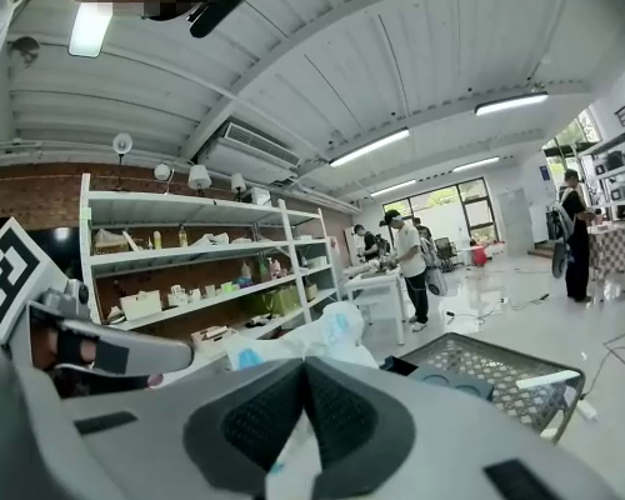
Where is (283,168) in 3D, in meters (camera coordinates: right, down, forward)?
(-0.440, -1.267, 2.789)

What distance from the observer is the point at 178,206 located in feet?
4.545

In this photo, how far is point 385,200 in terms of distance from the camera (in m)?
5.869

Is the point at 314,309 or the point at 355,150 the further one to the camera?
the point at 314,309

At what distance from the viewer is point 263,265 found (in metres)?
2.212

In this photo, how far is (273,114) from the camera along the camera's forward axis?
6.632 feet

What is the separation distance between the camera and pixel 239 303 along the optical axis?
88.24 inches

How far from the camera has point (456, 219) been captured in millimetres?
4955

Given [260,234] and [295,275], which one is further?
[260,234]

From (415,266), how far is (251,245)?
1892mm

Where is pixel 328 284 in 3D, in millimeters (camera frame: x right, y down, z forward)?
(277, 600, 3259)

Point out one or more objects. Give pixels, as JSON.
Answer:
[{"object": "crate", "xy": [521, 380]}]

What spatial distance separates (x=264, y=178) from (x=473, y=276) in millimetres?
4798

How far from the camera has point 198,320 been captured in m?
1.747

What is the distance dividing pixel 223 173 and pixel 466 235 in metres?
6.374

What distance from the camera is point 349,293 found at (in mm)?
2165

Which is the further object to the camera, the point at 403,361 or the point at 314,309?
the point at 314,309

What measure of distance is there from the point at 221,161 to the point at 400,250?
2480 mm
